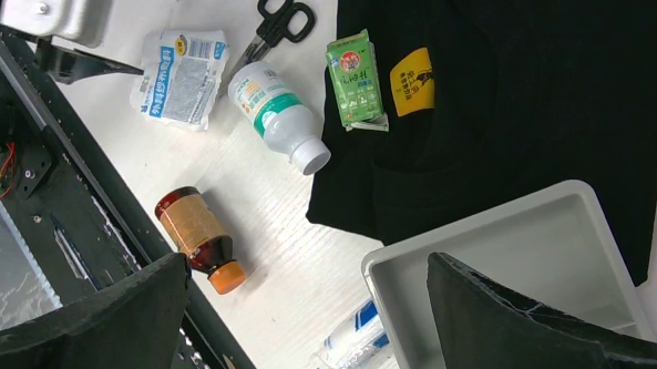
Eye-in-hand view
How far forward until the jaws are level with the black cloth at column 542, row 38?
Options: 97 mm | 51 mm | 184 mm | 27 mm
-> 184 mm
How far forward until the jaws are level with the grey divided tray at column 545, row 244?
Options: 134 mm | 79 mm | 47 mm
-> 79 mm
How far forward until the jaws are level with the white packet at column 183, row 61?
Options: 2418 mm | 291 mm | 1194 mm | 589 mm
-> 291 mm
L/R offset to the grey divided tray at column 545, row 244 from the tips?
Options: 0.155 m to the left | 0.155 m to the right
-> 0.155 m to the right
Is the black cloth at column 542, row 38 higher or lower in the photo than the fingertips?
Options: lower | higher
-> higher
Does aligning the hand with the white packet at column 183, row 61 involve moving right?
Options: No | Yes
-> No
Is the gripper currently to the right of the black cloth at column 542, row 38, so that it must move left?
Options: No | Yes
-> No
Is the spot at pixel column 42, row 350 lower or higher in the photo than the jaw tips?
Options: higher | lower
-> lower
